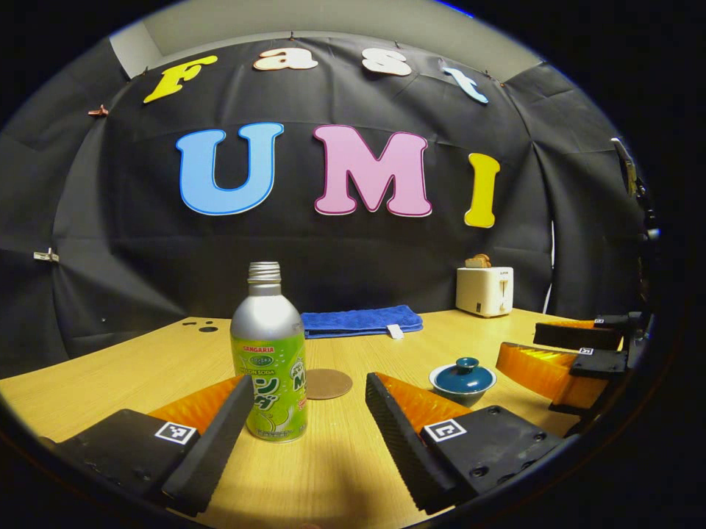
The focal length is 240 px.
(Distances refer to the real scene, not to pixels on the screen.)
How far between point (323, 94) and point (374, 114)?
0.178 metres

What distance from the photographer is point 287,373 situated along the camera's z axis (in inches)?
6.20

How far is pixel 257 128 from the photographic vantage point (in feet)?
1.722

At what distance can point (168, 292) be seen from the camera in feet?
1.841

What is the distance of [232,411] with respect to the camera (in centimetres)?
8.7

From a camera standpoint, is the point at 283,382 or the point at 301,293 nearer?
the point at 283,382

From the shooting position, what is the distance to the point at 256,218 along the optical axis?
0.586 meters

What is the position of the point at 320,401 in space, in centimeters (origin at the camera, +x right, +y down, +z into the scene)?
(-3.3, 20.0, 25.3)

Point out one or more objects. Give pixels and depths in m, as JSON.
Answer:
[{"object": "green label", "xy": [270, 356], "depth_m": 0.151}, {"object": "table", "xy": [146, 367], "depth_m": 0.247}, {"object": "white toaster", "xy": [485, 290], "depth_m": 0.644}, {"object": "dark teal lid", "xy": [462, 379], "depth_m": 0.206}, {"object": "round brown coaster", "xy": [328, 383], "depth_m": 0.303}, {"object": "folded blue towel", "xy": [361, 321], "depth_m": 0.619}]

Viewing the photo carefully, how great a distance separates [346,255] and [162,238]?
0.561m

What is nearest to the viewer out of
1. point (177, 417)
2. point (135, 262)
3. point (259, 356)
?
point (177, 417)

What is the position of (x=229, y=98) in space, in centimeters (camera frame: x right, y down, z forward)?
(-35.6, -61.9, 49.0)

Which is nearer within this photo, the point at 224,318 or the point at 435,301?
the point at 224,318

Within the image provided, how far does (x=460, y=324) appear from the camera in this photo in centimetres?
60.3

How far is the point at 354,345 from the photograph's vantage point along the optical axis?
1.594ft

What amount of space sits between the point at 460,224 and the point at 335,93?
0.630 m

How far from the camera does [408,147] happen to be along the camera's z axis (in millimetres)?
625

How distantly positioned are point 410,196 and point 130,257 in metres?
0.906
